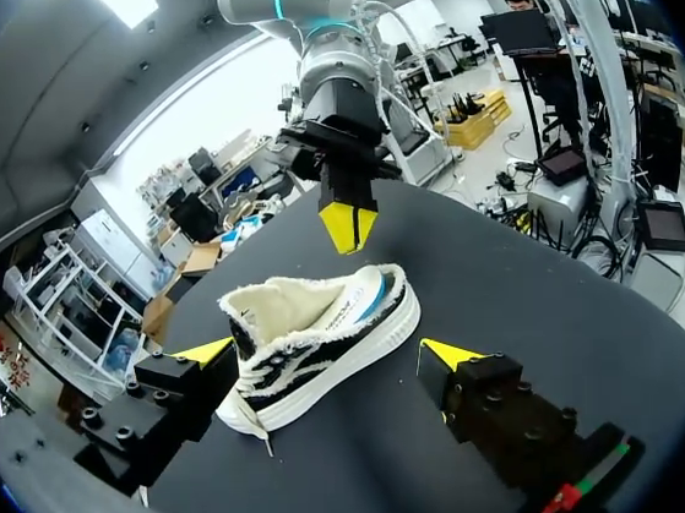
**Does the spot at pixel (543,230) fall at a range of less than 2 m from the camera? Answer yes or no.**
yes

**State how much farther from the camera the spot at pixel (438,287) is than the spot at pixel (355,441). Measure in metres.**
0.078 m

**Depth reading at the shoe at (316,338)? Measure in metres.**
0.189 m

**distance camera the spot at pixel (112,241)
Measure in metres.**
2.858 m

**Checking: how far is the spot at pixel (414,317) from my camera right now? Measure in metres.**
0.240 m

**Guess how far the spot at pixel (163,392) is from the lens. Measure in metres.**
0.056 m

